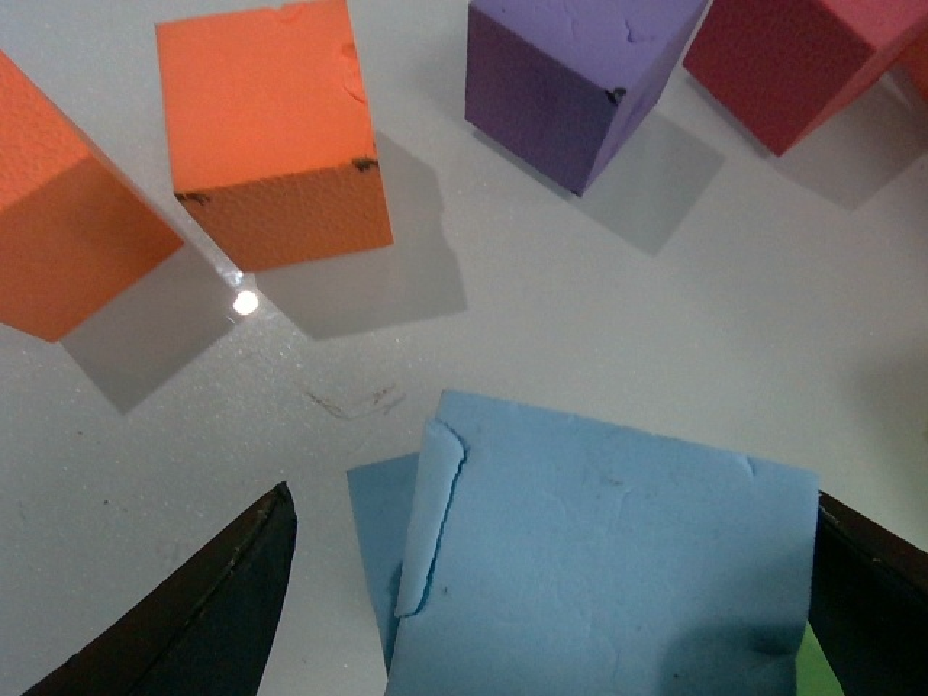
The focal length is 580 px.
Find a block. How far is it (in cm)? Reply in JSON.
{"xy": [276, 167], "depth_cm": 16.4}
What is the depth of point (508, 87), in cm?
20.1
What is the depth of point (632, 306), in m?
0.225
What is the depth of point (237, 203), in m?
0.171
